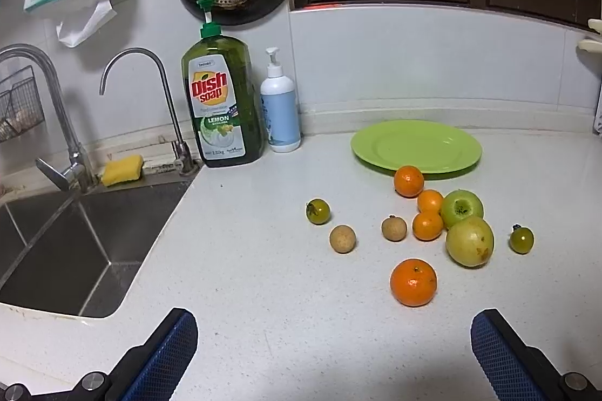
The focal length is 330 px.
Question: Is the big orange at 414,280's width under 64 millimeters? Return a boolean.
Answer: True

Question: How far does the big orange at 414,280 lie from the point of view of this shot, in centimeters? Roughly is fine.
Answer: 27 centimeters, roughly.

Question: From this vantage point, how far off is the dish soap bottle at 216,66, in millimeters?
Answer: It's roughly 457 millimeters from the lens.

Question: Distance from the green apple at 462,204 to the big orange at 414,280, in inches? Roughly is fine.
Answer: Straight line: 5 inches.

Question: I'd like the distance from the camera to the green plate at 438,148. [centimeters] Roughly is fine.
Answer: It's roughly 55 centimeters from the lens.

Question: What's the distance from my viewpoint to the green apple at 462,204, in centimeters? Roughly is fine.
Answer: Looks like 34 centimeters.

